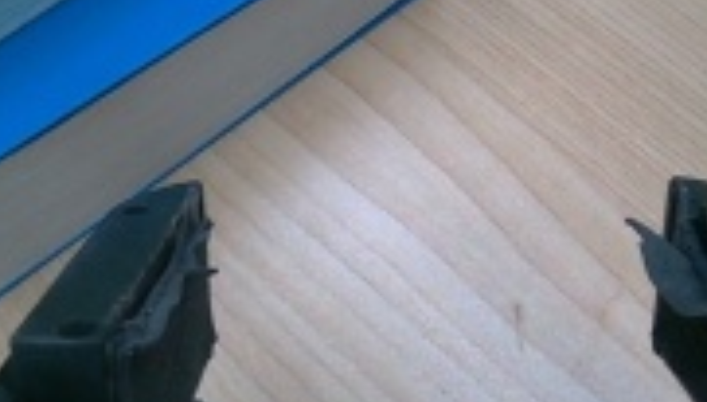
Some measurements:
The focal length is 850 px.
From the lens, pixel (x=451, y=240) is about 17.4 cm away.
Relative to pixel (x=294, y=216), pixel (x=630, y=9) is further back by 4.6 cm.
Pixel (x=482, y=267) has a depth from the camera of 17.1 cm.
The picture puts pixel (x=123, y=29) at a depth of 14.8 cm.
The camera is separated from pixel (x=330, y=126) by 18.6 cm.
